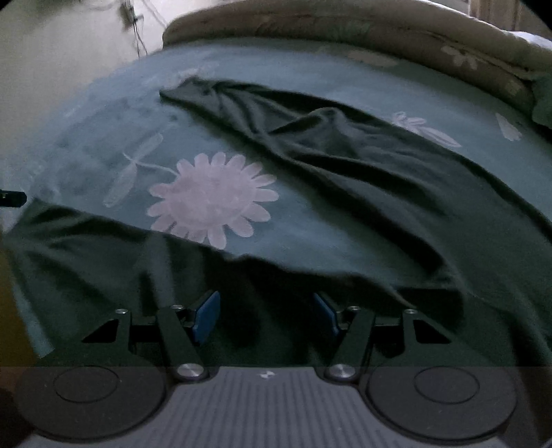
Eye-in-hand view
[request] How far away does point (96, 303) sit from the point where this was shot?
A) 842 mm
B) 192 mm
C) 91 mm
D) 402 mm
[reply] B)
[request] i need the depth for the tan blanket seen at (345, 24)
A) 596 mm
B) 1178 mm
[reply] A)
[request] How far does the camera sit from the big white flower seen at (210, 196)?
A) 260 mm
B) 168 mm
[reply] A)
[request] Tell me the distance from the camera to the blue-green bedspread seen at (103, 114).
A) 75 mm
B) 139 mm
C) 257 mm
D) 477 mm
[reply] D)
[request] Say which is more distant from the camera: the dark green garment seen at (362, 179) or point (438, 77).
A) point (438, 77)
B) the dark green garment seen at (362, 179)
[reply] A)
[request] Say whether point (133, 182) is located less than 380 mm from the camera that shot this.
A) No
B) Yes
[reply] B)
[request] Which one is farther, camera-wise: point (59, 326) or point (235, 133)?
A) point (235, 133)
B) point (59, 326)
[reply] A)
